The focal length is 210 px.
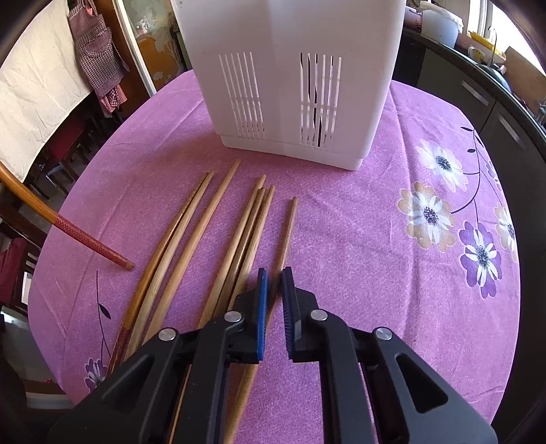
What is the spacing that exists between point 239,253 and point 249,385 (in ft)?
0.282

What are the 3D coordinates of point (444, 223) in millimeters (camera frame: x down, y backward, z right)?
(-2, -132, 145)

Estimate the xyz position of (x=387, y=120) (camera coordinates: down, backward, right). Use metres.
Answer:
(-0.124, -0.197, 0.137)

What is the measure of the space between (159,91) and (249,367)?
0.448 m

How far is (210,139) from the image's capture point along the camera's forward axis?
20.0cm

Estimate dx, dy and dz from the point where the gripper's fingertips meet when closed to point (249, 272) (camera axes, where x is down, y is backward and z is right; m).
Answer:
(-0.007, -0.002, -0.015)

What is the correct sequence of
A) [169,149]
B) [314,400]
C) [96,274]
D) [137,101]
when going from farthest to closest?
[137,101] → [169,149] → [96,274] → [314,400]

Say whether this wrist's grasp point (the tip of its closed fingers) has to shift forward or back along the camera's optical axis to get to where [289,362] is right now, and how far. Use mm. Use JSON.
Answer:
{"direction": "back", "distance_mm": 26}

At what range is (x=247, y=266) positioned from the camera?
0.433 feet

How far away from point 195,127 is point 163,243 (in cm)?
14.6

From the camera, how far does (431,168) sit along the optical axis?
0.160m

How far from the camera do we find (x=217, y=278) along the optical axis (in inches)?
5.10

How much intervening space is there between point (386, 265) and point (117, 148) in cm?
34.4

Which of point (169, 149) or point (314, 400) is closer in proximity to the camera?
point (314, 400)

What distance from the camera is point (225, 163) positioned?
0.179m

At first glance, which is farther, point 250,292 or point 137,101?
point 137,101

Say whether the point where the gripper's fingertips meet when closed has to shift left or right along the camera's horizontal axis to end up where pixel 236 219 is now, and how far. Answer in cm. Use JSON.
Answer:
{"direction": "left", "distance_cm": 2.6}

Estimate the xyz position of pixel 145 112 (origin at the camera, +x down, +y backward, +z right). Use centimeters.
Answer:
(-18.9, -26.7, -21.0)

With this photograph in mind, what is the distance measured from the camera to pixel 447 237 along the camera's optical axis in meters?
0.126

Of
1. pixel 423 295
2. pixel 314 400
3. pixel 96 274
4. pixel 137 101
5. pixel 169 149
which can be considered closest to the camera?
pixel 314 400

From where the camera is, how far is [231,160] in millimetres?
181

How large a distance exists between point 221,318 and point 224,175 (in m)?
0.126

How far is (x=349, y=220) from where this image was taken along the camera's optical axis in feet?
0.466

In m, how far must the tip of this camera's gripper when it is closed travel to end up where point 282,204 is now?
0.058

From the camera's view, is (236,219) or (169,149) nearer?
(236,219)

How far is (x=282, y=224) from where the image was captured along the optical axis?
14.6 cm

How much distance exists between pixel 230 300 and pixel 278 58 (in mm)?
149
